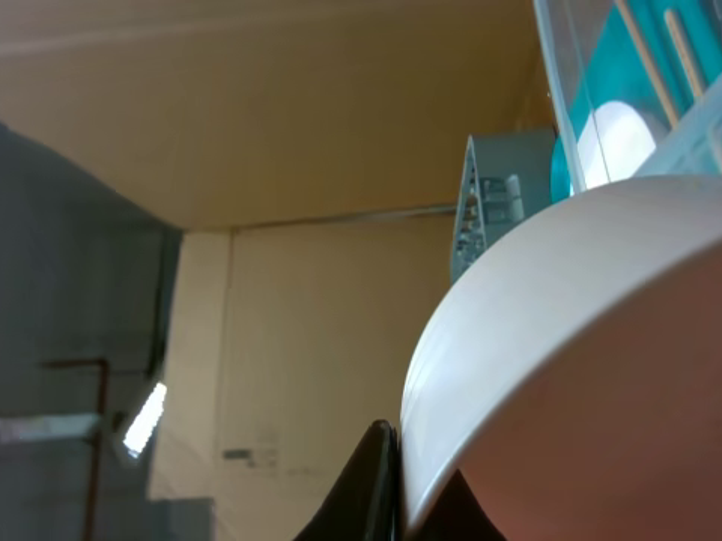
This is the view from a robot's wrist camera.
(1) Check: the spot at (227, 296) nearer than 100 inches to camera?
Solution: yes
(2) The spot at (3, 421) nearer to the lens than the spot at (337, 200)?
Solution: no
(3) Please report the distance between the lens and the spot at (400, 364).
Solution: 45.5 inches
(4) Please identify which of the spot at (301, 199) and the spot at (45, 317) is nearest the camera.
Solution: the spot at (301, 199)
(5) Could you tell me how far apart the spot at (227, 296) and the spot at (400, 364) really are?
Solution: 18.1 inches
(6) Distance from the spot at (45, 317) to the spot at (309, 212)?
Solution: 81.3 inches
